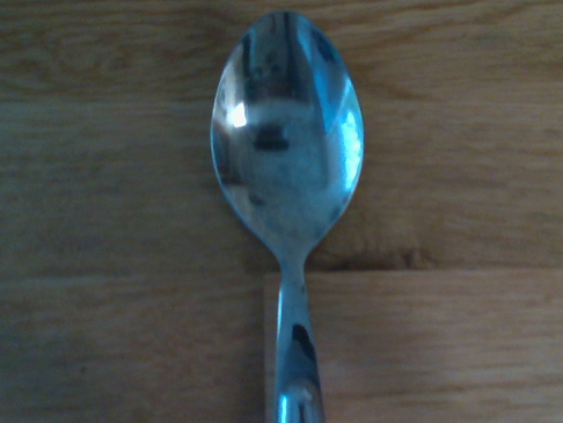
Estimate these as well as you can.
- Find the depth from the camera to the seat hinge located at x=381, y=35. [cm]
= not visible
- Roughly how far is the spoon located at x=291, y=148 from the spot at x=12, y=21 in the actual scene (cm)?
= 10.5
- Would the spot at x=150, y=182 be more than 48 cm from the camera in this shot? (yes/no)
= no
